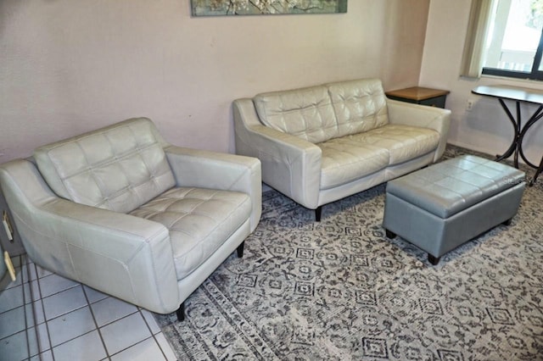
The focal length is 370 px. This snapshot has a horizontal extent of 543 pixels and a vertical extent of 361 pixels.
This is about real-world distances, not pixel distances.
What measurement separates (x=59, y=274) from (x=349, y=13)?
3152 mm

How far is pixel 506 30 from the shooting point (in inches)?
145

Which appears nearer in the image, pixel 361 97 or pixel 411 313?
pixel 411 313

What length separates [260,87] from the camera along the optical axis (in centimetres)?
312

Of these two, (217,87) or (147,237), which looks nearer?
(147,237)

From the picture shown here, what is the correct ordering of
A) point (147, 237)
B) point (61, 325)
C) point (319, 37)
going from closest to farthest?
point (147, 237)
point (61, 325)
point (319, 37)

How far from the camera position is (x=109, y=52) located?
7.68 ft

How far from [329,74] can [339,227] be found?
1.61 m

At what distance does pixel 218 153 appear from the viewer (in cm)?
233

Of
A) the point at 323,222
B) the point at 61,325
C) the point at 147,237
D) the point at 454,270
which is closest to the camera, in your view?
the point at 147,237

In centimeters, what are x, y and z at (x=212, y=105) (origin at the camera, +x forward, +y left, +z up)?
(289, 46, 59)

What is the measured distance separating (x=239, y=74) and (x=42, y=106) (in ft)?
4.61

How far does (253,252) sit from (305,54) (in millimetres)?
1866

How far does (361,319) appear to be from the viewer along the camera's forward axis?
6.13 ft

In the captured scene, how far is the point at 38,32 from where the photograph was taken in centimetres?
209

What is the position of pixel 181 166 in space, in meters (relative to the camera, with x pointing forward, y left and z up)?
(2.38, 0.58, 0.09)

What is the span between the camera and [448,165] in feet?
8.62

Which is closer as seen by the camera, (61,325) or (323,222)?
(61,325)

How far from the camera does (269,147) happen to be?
2.72 m

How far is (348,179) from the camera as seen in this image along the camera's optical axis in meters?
2.70

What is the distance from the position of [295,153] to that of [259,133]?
43 cm

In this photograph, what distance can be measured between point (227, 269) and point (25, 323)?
1.09 metres

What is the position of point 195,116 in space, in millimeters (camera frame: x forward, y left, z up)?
(2836, 586, 494)
